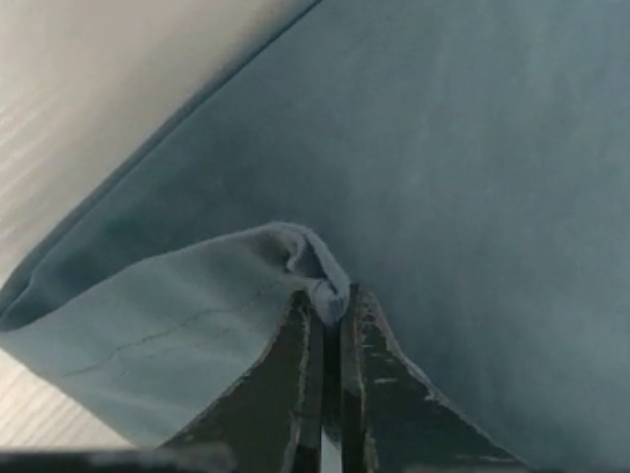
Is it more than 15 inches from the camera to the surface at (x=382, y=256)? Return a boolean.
false
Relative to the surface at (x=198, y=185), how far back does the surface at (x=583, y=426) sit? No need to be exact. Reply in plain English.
I'd say 3 inches.
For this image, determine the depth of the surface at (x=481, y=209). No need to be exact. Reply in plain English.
Around 10 inches.
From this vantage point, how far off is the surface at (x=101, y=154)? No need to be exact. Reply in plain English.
8 inches from the camera.
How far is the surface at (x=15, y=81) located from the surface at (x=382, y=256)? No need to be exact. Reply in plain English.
Close to 5 inches.
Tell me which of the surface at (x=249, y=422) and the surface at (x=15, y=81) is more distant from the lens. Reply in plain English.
The more distant is the surface at (x=15, y=81).
